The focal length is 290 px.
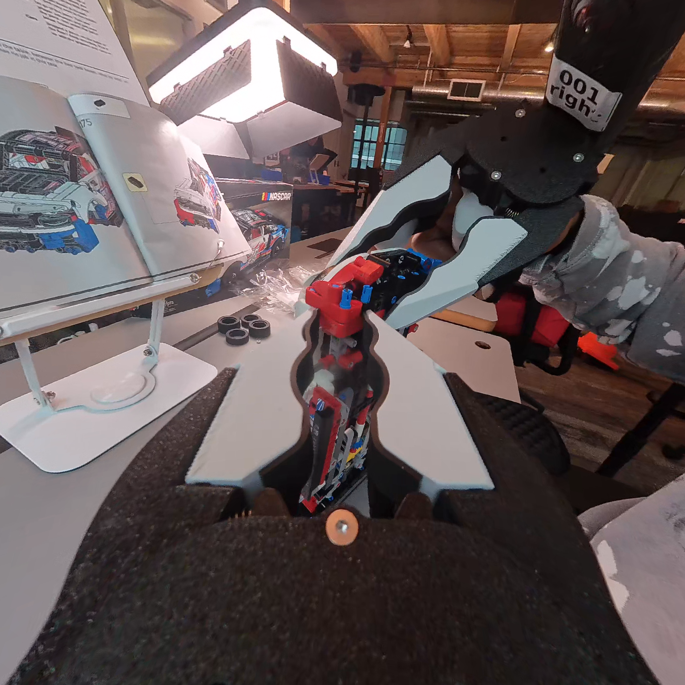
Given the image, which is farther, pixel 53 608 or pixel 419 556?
pixel 53 608

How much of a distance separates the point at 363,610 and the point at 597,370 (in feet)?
9.103

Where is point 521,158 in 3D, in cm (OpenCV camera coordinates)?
(10.3, -10.6, 16.6)

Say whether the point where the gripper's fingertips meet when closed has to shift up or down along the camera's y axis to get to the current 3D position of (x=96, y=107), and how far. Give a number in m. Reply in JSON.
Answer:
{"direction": "up", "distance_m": 0.228}

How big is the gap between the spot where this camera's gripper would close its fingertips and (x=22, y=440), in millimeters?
424

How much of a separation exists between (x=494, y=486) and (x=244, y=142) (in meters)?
0.810

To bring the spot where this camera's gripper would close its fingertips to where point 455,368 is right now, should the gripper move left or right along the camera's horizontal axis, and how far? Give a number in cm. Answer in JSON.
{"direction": "right", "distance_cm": 22.6}

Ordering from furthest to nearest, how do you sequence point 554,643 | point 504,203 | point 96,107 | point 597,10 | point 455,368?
point 455,368 > point 96,107 > point 504,203 > point 597,10 > point 554,643

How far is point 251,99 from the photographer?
0.563 metres

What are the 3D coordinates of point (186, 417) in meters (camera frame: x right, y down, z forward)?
(-0.042, 0.020, 0.078)

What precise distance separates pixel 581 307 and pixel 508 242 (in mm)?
212

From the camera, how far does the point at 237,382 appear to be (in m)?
0.090

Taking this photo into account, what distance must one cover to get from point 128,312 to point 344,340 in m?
0.602

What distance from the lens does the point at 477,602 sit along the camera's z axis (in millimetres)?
43

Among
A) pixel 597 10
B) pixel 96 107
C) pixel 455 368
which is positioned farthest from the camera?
pixel 455 368

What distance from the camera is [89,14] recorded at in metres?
0.328

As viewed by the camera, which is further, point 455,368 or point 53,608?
point 455,368

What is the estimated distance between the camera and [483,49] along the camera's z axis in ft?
16.239

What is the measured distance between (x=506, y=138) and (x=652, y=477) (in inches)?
74.44

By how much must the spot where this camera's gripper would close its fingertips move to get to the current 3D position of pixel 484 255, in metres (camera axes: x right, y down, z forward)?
(0.080, -0.035, 0.010)

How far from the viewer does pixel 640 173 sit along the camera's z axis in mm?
4839

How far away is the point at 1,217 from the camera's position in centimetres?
24.7

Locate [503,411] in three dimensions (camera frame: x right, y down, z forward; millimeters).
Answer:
(253, 109, 452)

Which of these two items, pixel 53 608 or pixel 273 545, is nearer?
pixel 273 545

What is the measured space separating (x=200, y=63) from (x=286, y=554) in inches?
24.56

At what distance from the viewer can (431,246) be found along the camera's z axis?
0.775 ft

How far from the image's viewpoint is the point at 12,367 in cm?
42.8
